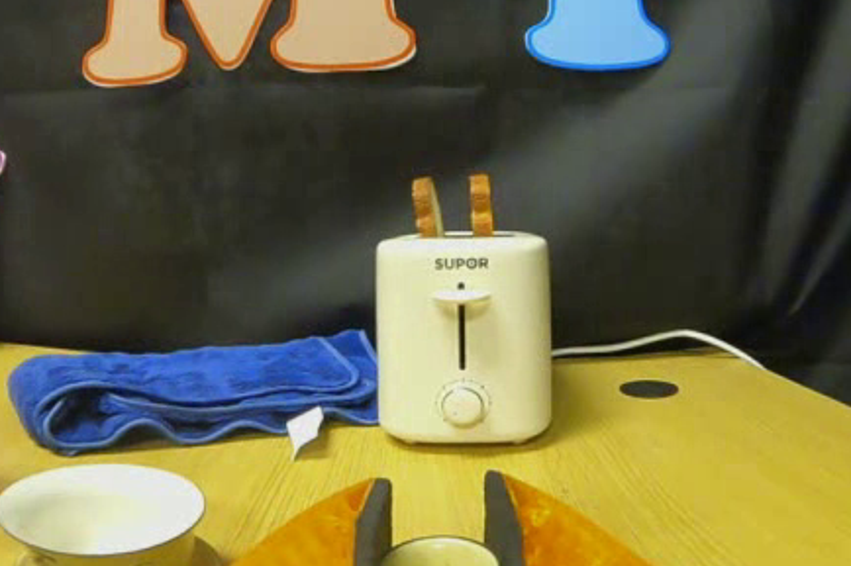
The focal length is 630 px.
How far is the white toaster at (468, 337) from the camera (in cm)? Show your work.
Actual size ≈ 14.2 cm
Edge pixels: (375, 337), (550, 337)
Size in the image = 550 - 375 = 175 px
Distance from the camera = focal length * actual size / size in the image = 630 * 14.2 / 175 = 51.1 cm
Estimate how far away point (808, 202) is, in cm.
74.4
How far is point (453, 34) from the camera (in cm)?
75.0
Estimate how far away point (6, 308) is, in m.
0.762
